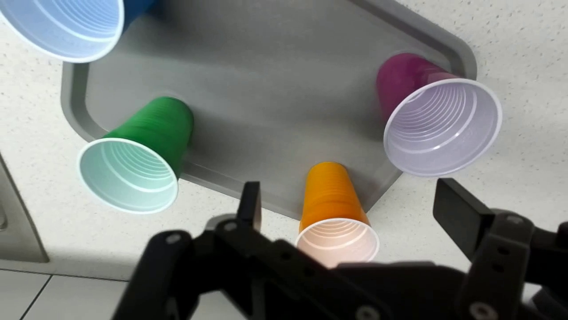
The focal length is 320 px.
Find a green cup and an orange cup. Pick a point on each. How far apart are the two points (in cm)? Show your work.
Green cup: at (129, 162), depth ≈ 35.6 cm
Orange cup: at (338, 238), depth ≈ 40.7 cm
Gap in the image plane ≈ 25.6 cm
Depth gap = 40.7 - 35.6 = 5.1 cm
Straight-line distance = √(gap in the image plane² + depth gap²) = √(25.6² + 5.1²) = 26.1 cm
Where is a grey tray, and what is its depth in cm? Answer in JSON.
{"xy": [269, 62], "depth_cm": 35.7}
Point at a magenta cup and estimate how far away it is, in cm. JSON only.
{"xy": [440, 108], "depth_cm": 34.3}
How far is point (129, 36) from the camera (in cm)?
34.4
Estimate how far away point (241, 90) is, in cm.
37.7
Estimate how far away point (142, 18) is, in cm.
33.3
